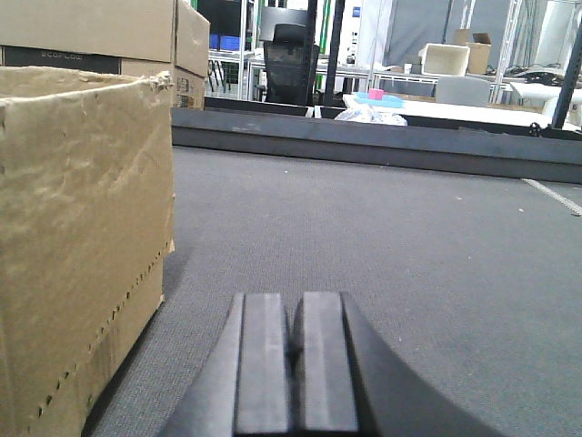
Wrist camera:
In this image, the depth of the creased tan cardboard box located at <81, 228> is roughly 233 millimeters.
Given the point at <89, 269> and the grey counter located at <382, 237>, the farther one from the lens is the grey counter located at <382, 237>.
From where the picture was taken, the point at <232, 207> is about 653 millimeters away.
